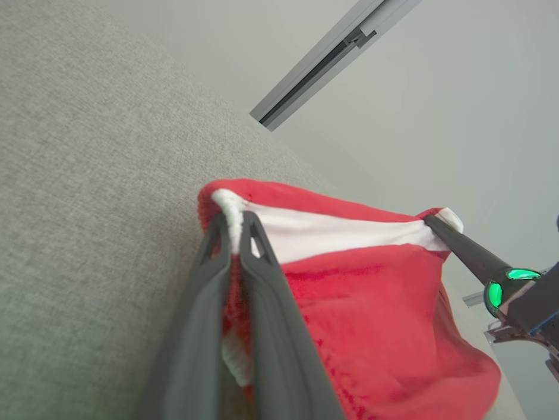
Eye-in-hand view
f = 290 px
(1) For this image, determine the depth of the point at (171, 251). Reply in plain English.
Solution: I'd estimate 123 mm.
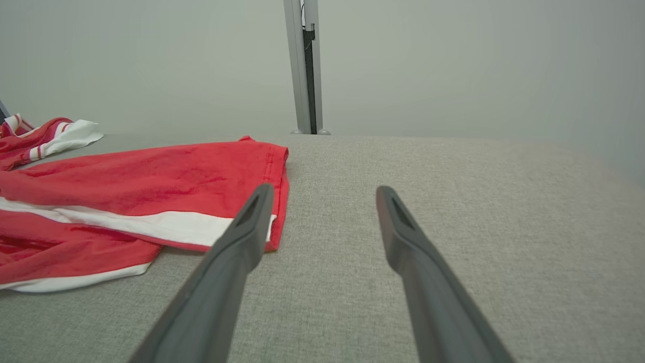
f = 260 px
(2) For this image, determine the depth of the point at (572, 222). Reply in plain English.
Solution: I'd estimate 223 mm.
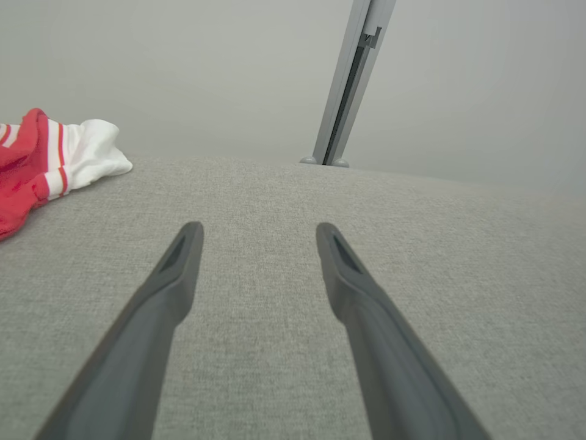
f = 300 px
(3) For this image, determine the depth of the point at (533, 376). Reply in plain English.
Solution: I'd estimate 171 mm.
